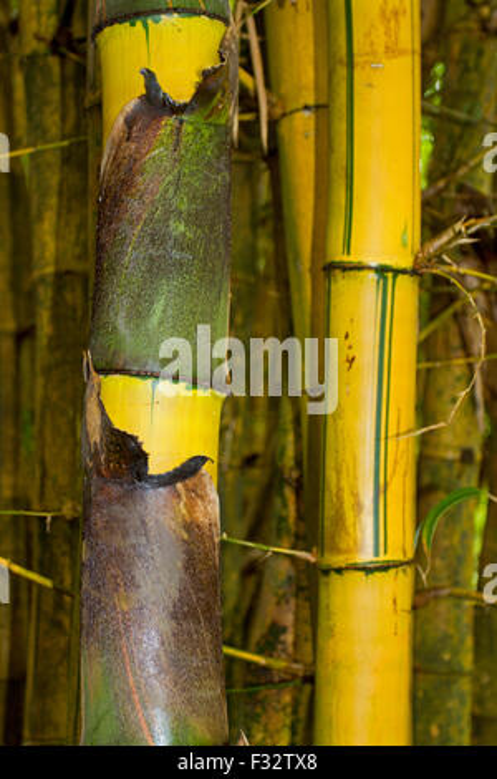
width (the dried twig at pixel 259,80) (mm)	7
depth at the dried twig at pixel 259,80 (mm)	1238
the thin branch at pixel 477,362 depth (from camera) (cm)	118.1
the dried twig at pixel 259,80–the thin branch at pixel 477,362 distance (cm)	30.1
